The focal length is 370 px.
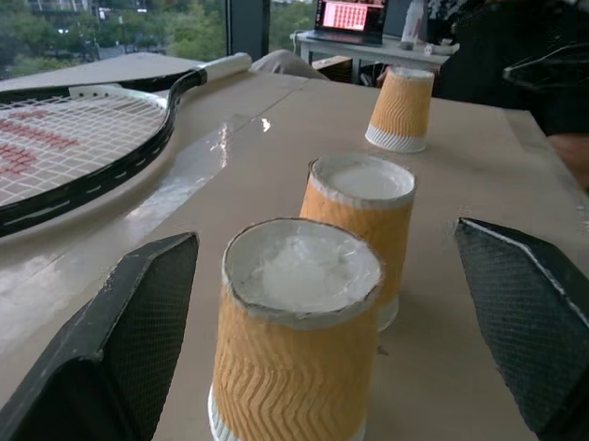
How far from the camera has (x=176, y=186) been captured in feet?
1.039

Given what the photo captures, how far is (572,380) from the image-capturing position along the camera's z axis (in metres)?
0.061

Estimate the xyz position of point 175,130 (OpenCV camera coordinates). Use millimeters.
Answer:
(-138, -104, 425)

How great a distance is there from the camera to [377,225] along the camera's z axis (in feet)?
0.533

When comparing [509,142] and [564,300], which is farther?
[509,142]

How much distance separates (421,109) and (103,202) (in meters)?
0.319

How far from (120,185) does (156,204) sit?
0.153 ft

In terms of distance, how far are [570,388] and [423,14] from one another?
66.91 inches

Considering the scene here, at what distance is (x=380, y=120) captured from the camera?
402 mm

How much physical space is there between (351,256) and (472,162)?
13.89 inches

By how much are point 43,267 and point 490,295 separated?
0.802 feet

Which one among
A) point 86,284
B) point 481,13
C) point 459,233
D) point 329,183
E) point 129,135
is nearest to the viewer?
point 459,233

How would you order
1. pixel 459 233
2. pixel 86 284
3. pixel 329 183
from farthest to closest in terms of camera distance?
pixel 86 284 → pixel 329 183 → pixel 459 233

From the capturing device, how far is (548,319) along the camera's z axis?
66 millimetres

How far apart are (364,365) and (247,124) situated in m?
0.387

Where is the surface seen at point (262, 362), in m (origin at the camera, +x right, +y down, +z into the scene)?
(-0.009, 0.041, 0.106)

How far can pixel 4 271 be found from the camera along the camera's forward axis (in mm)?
219

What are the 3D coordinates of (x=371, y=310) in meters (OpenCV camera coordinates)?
(0.023, 0.026, 0.107)

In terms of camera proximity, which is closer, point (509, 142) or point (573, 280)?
point (573, 280)

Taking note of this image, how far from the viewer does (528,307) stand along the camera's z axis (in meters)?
0.071

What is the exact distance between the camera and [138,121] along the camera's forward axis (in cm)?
39.3

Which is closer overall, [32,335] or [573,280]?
[573,280]

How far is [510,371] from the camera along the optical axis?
0.076 meters
